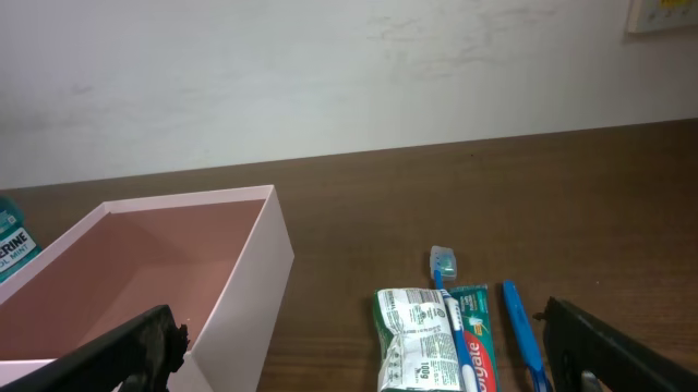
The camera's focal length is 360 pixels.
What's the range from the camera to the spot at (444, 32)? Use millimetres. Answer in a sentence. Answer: The distance from the camera to the spot at (444, 32) is 532 millimetres.
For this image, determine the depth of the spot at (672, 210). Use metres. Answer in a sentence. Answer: The distance between the lens and the spot at (672, 210) is 0.369 metres.
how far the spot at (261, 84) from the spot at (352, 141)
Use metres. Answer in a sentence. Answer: A straight line from the spot at (261, 84) to the spot at (352, 141) would be 0.183 metres long.
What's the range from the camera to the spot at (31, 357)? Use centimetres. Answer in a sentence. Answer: The depth of the spot at (31, 357) is 29.0 centimetres.
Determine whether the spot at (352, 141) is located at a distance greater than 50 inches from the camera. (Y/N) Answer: N
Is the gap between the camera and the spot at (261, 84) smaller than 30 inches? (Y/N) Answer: Y
